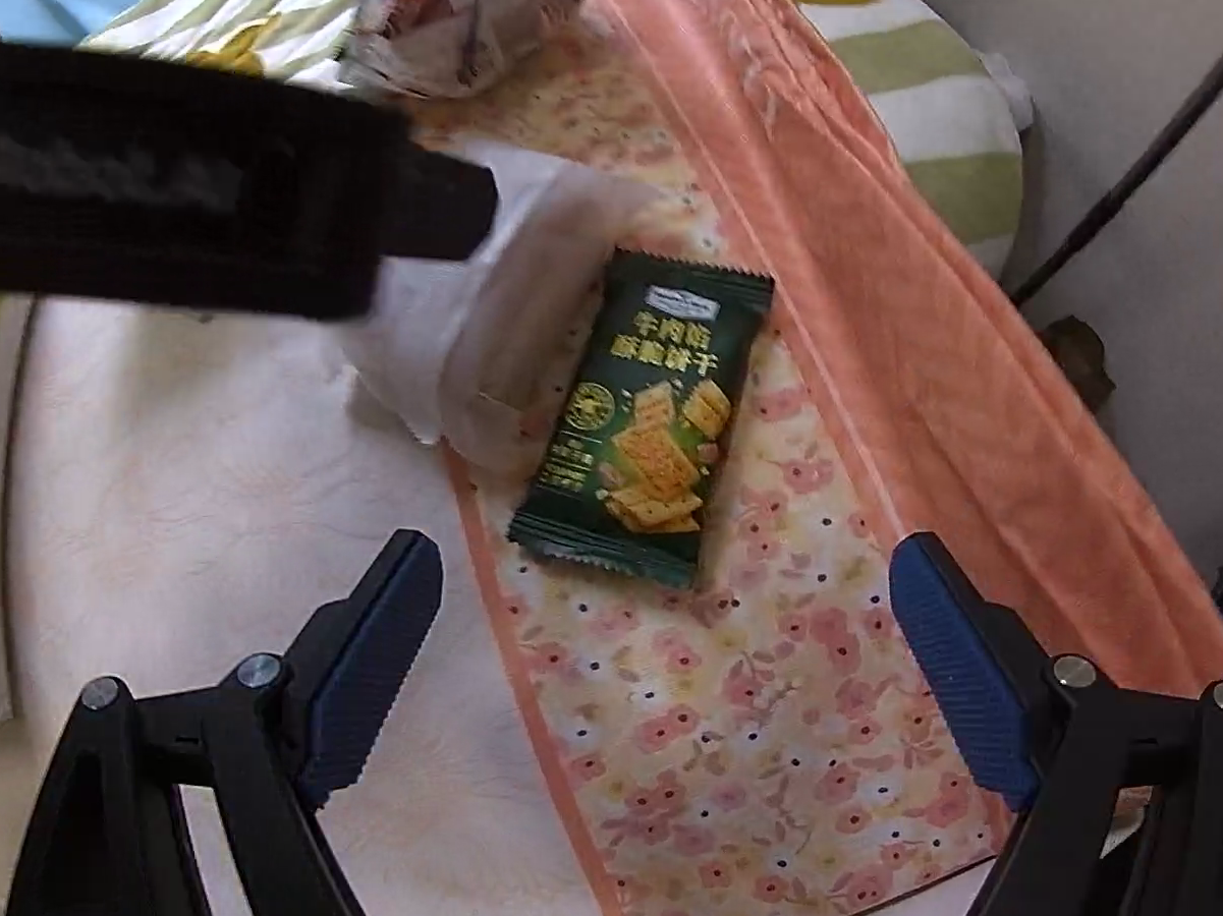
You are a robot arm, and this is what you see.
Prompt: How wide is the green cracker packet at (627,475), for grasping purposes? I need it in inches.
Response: My estimate is 1.7in.

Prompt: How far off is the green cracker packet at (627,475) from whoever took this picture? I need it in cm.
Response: The green cracker packet at (627,475) sits about 15.7cm away.

